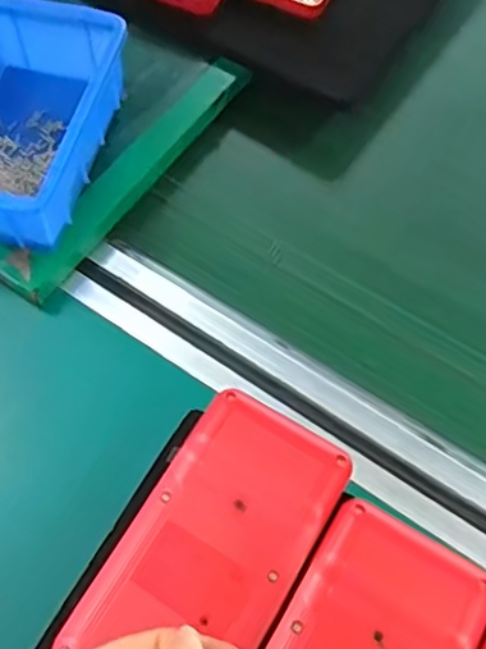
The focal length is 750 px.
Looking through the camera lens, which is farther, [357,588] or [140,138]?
[140,138]

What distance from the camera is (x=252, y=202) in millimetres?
456

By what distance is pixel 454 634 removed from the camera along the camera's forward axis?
0.269m

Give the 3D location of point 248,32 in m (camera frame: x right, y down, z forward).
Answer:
(0.004, -0.199, 0.498)

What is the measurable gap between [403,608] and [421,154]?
32.7 cm

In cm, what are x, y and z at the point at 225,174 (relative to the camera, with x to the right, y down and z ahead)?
(-1.1, -9.5, 46.8)

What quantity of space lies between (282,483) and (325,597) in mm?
43

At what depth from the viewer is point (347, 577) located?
10.85 inches

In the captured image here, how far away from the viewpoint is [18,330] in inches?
28.65

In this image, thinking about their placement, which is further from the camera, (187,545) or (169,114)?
(169,114)

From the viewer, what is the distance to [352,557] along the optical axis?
0.279 m

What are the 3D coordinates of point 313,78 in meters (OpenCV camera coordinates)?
(0.048, -0.166, 0.497)

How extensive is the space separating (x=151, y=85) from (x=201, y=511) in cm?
30.1

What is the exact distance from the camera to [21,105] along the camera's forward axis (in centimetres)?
46.4

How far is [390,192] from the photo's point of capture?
0.491 metres

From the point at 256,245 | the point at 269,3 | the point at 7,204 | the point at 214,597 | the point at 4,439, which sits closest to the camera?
the point at 214,597

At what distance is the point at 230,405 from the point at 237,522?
4.6 centimetres

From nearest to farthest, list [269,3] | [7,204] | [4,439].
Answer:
[7,204], [269,3], [4,439]

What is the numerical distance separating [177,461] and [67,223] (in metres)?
0.185

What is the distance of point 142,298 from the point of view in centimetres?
43.0

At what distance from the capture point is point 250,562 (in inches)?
10.97

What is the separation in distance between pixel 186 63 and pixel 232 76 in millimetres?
34

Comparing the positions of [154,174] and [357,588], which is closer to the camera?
[357,588]
